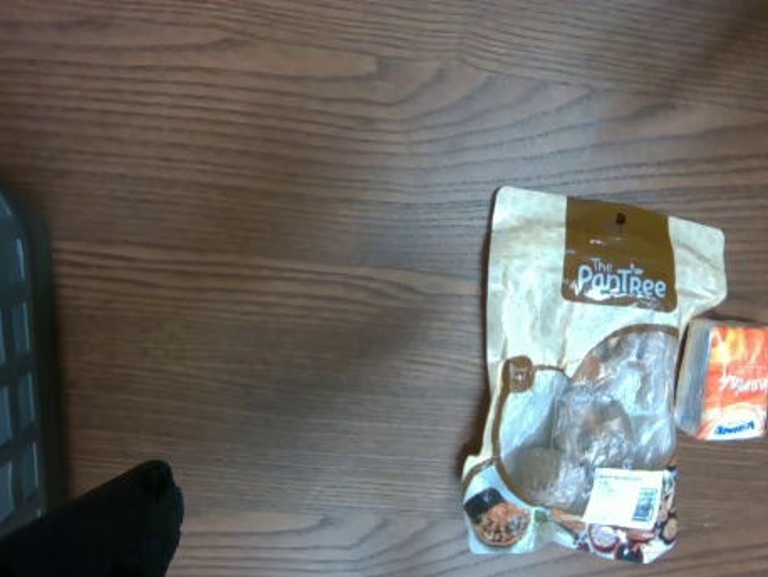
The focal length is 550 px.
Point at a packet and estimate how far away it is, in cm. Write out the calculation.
Pixel: (606, 269)
Opposite edges: (574, 547), (614, 205)
Apparent span = sqrt((614 - 574)^2 + (547 - 205)^2) = 344 px
Actual span: about 21.3 cm
Depth = focal length * actual span / apparent span = 550 * 21.3 / 344 = 34.1 cm
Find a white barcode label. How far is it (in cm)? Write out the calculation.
Pixel: (624, 500)
Opposite edges: (619, 525), (626, 470)
Apparent span = sqrt((626 - 619)^2 + (525 - 470)^2) = 55 px
Actual span: about 3.5 cm
Depth = focal length * actual span / apparent span = 550 * 3.5 / 55 = 35.0 cm
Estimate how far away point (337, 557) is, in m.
0.35
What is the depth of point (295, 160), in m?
0.32
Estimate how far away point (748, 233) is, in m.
0.36
